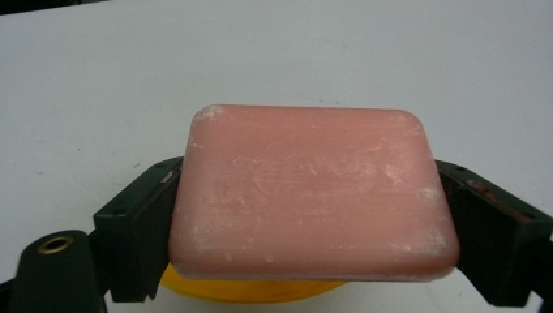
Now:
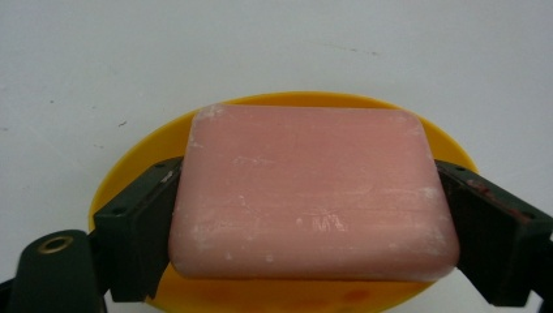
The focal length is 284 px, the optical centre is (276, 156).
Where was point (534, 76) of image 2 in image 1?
[462, 116]
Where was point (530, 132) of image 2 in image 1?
[462, 159]
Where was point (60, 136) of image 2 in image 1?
[86, 177]
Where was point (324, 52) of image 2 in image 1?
[297, 103]
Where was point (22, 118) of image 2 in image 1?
[55, 163]
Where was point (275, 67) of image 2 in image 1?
hidden
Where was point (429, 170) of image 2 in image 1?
on the gripper
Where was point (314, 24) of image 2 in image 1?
[289, 81]
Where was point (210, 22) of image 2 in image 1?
[206, 82]
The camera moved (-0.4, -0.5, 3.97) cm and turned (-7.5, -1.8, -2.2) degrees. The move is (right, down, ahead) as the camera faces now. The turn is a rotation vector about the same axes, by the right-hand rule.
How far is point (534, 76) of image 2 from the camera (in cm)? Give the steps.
In image 1: (462, 116)
Lens distortion: small
With the camera's turn undone = (462, 116) rotated by (7.5, 1.8, 2.2) degrees = (482, 84)
Disparity in x = 482 - 534 = -52 px
Pixels from centre = 482 - 276 = 206 px
Depth = (focal length * move right - pixels from centre * move ahead) / disparity = (284 * (-0.4) - 206 * 3.97) / (-52) = (-113.6 - 817.82) / (-52) = -931.42 / (-52) = 17.9 cm
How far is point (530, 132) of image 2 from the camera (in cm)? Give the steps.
In image 1: (462, 159)
Lens distortion: small
With the camera's turn undone = (462, 159) rotated by (7.5, 1.8, 2.2) degrees = (477, 129)
Disparity in x = 477 - 530 = -53 px
Pixels from centre = 477 - 276 = 201 px
Depth = (focal length * move right - pixels from centre * move ahead) / disparity = (284 * (-0.4) - 201 * 3.97) / (-53) = (-113.6 - 797.97) / (-53) = -911.57 / (-53) = 17.2 cm
